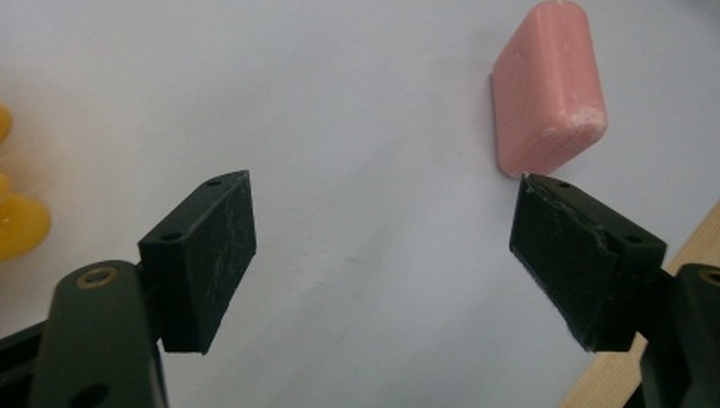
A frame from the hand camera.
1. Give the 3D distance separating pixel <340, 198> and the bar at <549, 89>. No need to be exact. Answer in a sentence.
distance from pixel <340, 198> to the bar at <549, 89> is roughly 11 cm
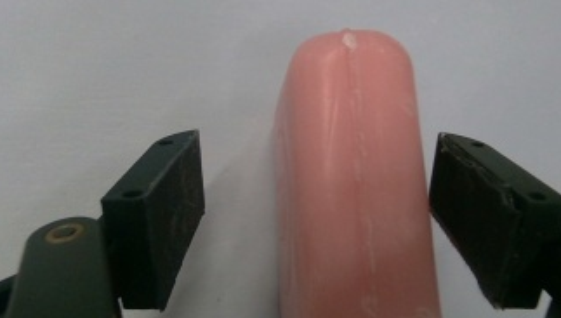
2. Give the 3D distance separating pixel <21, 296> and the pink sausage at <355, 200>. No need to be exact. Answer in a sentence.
distance from pixel <21, 296> to the pink sausage at <355, 200> is roughly 6 cm
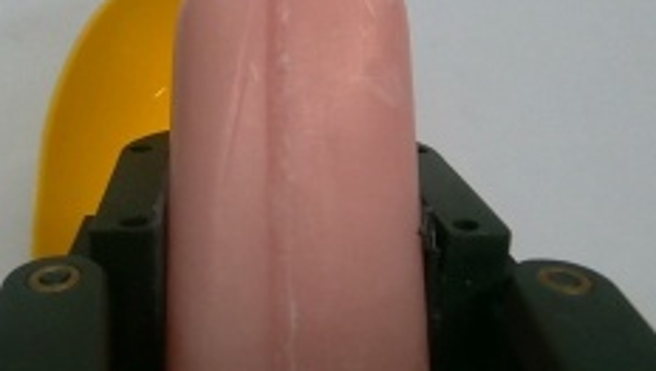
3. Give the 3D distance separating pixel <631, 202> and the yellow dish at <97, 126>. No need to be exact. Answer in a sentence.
distance from pixel <631, 202> to the yellow dish at <97, 126> is roughly 16 cm
